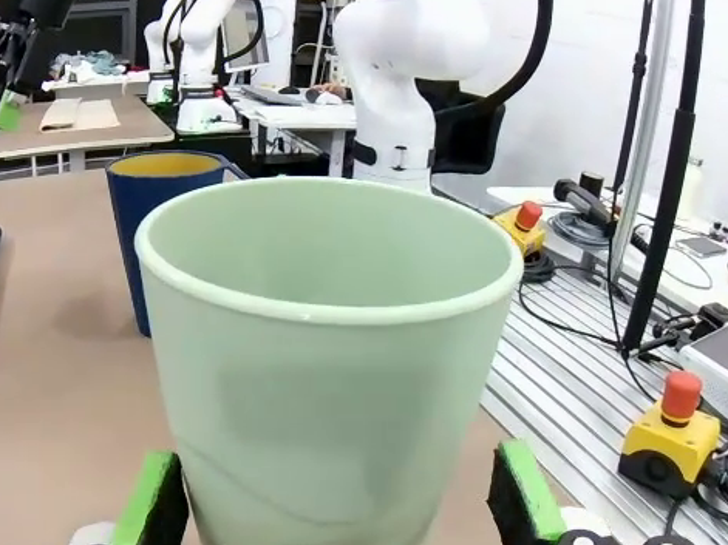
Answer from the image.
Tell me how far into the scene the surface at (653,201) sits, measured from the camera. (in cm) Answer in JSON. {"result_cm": 130.0}
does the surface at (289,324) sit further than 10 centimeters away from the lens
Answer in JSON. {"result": false}
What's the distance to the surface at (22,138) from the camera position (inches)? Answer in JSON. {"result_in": 59.7}
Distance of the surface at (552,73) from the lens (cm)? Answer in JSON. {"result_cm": 279.0}
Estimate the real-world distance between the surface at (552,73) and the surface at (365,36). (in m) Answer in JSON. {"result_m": 2.444}
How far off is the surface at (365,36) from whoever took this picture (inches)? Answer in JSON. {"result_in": 27.7}
